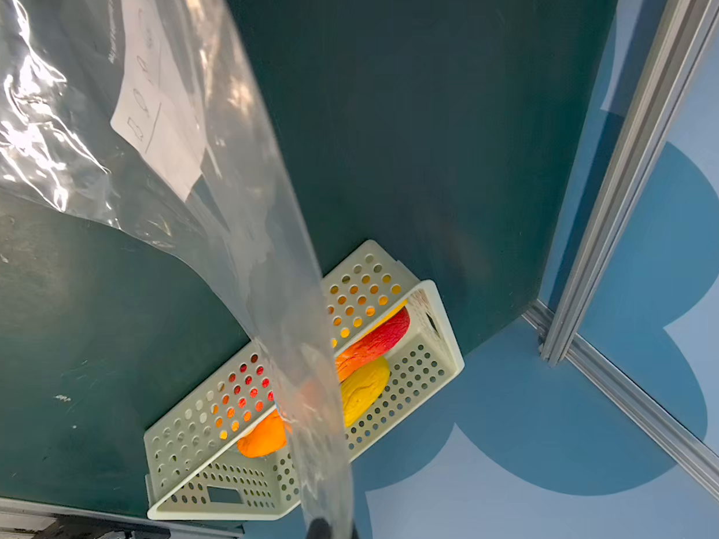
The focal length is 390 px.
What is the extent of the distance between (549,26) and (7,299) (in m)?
0.45

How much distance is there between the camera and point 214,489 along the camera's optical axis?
1.360 feet

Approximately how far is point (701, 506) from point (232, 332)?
70.3 centimetres

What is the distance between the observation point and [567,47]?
1.244ft

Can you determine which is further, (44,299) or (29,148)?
(44,299)

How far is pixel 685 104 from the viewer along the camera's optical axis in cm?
37.7

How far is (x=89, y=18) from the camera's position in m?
0.18

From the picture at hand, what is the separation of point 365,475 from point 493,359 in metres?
0.31

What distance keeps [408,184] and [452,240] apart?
12.5 centimetres

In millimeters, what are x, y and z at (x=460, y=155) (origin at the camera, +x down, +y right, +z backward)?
(-99, 95, -390)

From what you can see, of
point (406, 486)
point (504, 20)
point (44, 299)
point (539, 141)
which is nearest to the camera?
point (44, 299)

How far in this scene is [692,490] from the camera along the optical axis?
0.59 metres

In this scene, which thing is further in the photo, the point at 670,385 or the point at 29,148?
the point at 670,385

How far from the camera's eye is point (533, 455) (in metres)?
0.65

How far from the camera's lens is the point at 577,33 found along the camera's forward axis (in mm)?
375

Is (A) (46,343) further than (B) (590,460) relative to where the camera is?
No

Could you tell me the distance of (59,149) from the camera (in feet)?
0.66

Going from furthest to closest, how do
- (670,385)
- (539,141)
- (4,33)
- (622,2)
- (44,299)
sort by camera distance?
(670,385) > (539,141) > (622,2) > (44,299) > (4,33)

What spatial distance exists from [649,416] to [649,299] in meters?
0.21

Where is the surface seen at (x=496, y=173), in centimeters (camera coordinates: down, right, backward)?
(-9.3, 14.4, -43.8)

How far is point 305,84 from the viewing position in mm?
263

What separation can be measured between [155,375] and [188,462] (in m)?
0.08

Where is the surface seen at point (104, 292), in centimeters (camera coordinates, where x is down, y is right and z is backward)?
(1.6, -18.8, -27.1)
